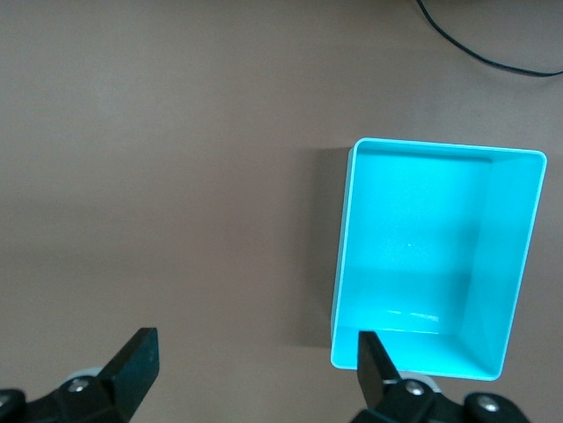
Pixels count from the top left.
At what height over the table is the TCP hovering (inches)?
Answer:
15.2in
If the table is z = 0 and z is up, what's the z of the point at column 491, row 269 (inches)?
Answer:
1.5in
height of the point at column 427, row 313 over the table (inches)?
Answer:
0.0in
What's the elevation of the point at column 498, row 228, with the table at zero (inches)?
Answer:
1.2in
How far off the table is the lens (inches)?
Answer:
21.1in
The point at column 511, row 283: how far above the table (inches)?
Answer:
3.1in
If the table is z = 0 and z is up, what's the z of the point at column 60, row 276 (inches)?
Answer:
0.0in
